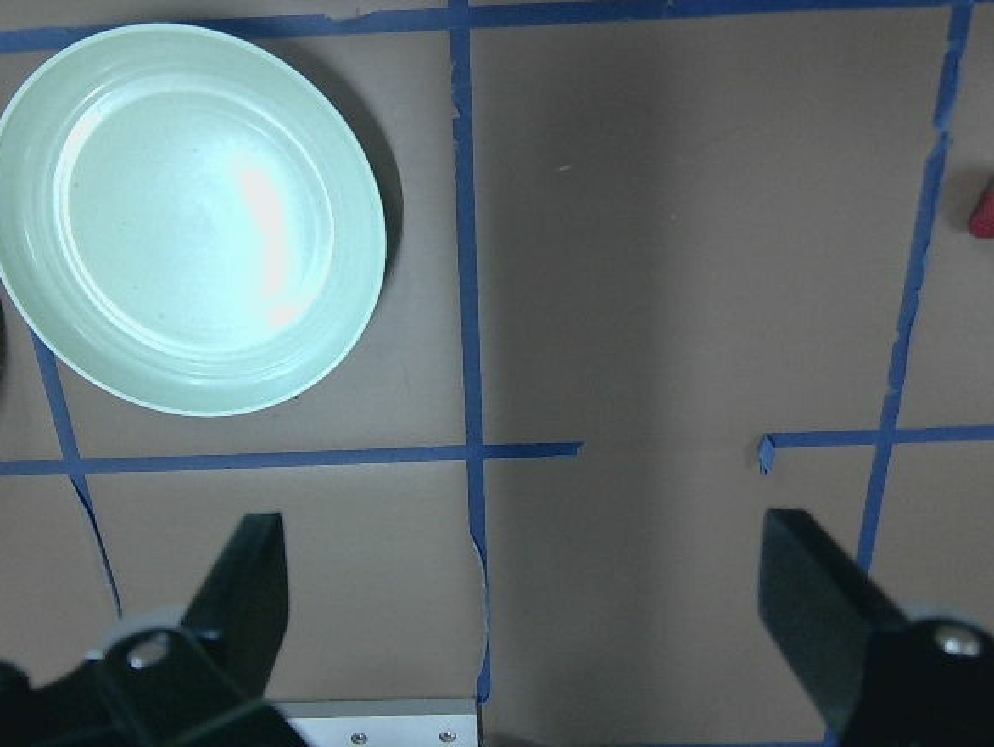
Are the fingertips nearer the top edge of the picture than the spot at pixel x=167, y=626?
yes
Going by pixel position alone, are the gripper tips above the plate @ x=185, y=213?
no
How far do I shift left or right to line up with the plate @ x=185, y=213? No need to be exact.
159 mm to the left
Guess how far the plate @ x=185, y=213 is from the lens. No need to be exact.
404 mm
